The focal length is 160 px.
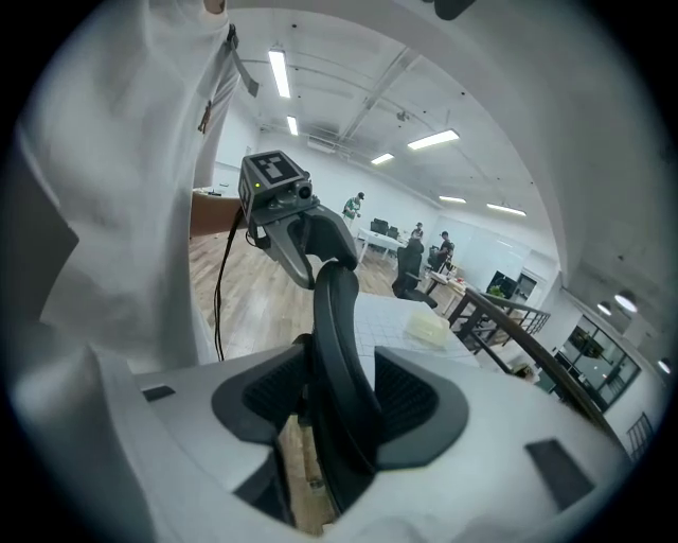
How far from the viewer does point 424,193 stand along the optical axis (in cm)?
535.6

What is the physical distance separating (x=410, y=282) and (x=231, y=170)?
199.82 inches

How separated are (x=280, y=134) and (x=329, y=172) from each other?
222.6 centimetres

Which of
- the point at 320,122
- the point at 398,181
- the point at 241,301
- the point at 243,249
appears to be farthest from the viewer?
the point at 398,181

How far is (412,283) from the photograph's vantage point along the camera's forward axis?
2092mm

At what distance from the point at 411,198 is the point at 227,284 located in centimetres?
617.5

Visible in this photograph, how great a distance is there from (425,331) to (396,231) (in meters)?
5.44

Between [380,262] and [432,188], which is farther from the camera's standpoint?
[432,188]

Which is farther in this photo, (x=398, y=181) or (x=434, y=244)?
(x=434, y=244)

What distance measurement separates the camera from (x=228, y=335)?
112.2cm

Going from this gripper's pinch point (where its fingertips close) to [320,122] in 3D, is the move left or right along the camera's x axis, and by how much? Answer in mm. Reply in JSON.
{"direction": "left", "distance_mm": 562}

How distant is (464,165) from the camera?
130.21 inches

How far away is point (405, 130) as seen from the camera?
3.04m

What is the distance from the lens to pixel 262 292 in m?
1.78

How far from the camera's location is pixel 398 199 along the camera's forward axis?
541.9 cm

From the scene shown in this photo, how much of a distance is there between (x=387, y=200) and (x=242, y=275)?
205.97 inches

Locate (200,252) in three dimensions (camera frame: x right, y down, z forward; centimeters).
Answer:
(-214.1, -23.7, 199.4)

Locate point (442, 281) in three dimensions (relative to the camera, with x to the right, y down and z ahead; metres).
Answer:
(1.405, 0.182, 1.986)

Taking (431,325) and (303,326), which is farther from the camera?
(303,326)

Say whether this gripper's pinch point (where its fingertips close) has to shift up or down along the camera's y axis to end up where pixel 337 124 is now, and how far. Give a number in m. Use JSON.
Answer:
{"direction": "up", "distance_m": 4.070}

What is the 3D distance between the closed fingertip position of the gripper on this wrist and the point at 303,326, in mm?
1581

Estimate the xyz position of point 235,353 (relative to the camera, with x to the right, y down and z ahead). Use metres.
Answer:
(-0.806, 0.658, 1.020)

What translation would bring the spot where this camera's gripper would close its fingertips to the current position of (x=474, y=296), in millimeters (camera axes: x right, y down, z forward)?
(942, 143, 814)

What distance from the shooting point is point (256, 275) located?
80.89 inches

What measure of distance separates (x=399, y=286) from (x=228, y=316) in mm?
1992

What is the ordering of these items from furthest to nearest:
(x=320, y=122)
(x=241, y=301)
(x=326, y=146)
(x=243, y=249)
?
(x=326, y=146)
(x=320, y=122)
(x=243, y=249)
(x=241, y=301)

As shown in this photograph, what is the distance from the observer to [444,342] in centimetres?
72.3
